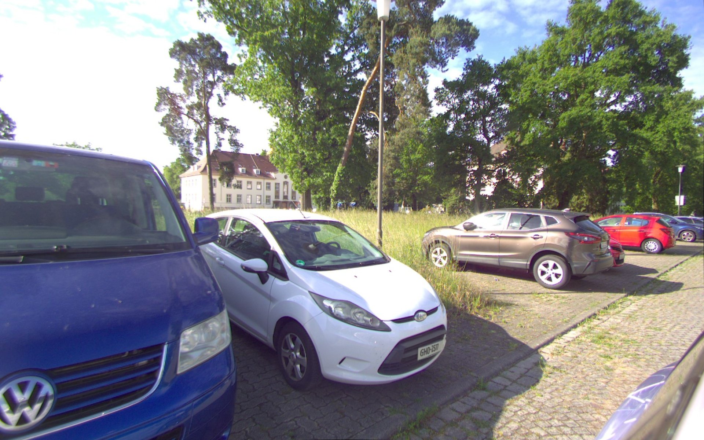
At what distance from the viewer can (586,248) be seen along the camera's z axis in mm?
7048

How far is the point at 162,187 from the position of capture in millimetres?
2634

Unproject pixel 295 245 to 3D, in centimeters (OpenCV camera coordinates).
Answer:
(-71, 39, 498)

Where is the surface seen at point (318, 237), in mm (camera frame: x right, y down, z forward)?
(-431, 304, 5338)

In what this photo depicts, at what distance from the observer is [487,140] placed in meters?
38.6

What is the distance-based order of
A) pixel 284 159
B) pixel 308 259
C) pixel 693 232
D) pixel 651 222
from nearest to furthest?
pixel 308 259, pixel 651 222, pixel 693 232, pixel 284 159

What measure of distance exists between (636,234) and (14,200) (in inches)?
736

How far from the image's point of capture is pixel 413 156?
2258 inches

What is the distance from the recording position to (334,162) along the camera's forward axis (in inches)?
1337

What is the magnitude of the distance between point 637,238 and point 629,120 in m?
40.8

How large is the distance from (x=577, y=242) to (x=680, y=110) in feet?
140

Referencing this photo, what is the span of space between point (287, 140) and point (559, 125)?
3170cm

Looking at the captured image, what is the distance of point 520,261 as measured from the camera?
7873mm

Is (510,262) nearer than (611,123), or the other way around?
(510,262)

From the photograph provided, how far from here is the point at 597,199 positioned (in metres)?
56.4

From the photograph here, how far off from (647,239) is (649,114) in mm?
32119

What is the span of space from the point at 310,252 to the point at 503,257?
502 centimetres

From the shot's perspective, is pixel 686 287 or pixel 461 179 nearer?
pixel 686 287

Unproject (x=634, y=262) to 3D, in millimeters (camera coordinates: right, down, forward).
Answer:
(8813, 1374, 11152)

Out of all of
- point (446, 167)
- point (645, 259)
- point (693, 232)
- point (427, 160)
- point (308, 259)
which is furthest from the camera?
point (427, 160)

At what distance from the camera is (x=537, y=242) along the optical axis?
24.9 feet

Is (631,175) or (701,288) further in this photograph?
(631,175)

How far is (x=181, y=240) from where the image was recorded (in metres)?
2.31
